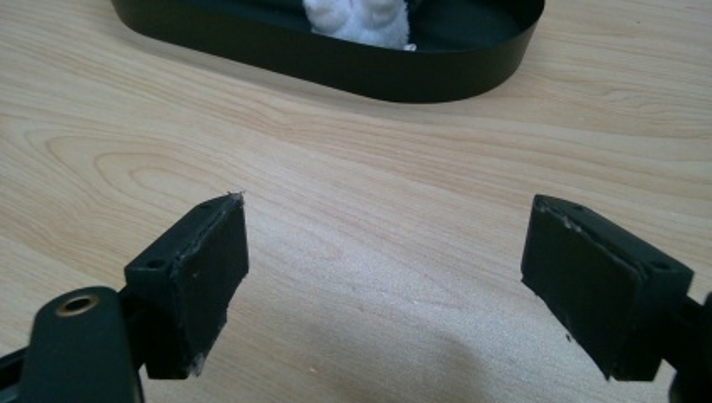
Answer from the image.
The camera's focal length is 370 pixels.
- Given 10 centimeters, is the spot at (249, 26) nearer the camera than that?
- No
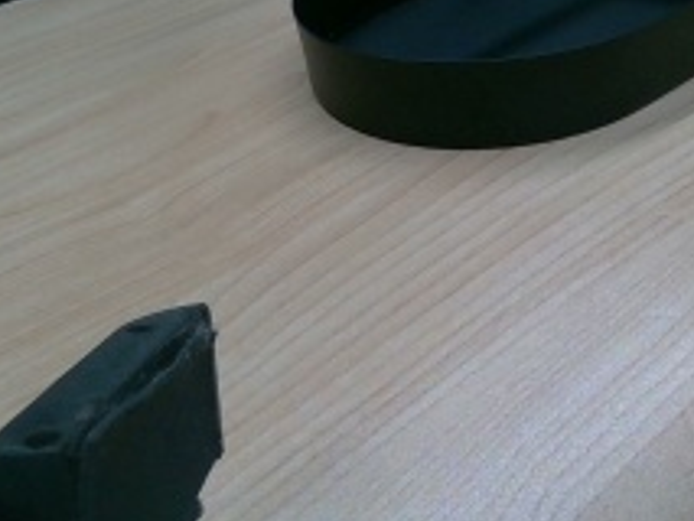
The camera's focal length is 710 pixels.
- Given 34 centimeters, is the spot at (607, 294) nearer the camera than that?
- Yes
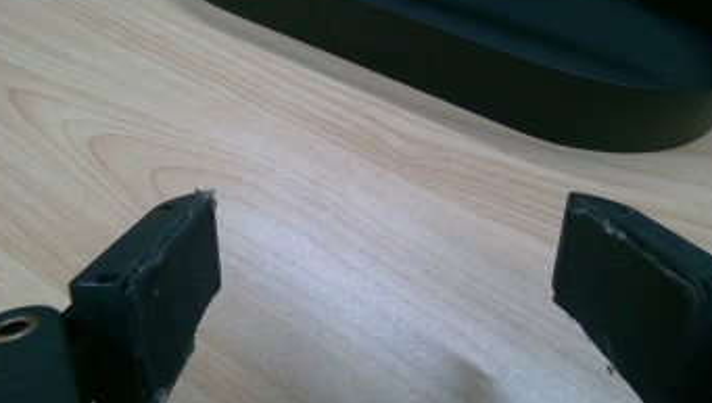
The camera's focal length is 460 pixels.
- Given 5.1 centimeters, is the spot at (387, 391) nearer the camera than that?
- No
